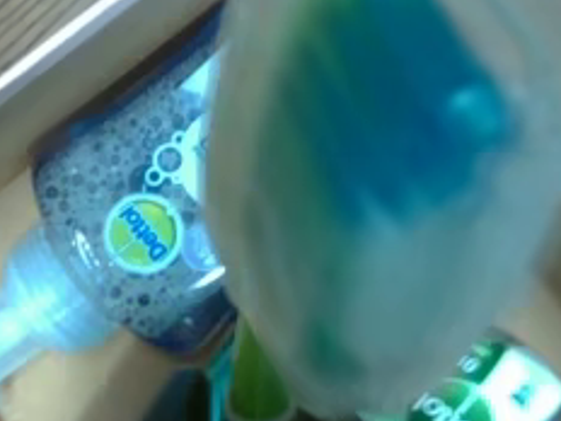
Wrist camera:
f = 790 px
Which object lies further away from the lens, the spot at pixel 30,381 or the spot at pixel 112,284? The spot at pixel 30,381.
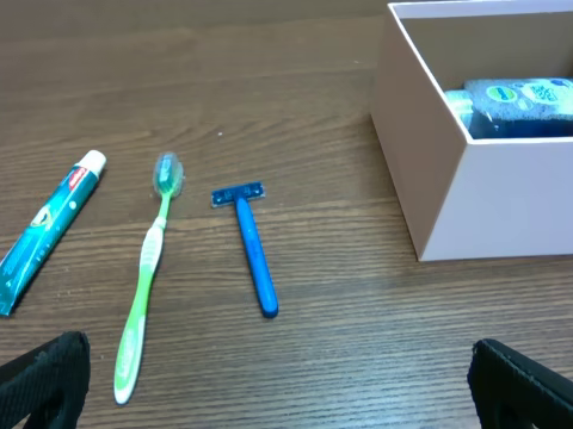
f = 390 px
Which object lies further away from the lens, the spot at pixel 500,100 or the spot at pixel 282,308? The spot at pixel 500,100.
